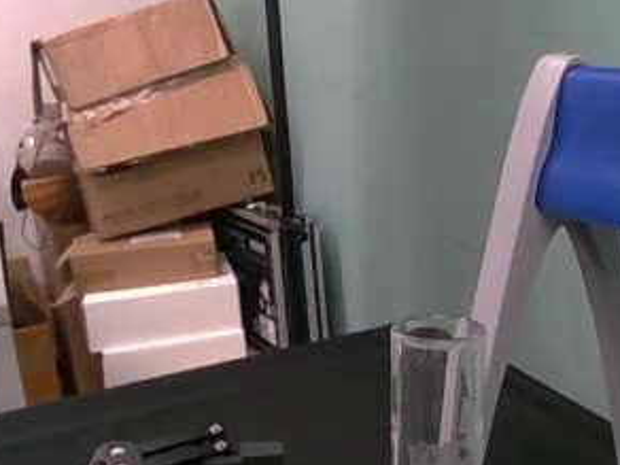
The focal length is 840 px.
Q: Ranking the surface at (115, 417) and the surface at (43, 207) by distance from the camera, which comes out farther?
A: surface at (43, 207)
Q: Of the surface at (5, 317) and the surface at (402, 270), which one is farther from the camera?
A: surface at (402, 270)
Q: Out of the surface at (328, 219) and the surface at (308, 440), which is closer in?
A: surface at (308, 440)
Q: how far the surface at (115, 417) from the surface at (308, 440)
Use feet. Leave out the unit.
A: 0.5
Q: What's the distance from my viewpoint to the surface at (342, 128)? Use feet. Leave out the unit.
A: 5.2
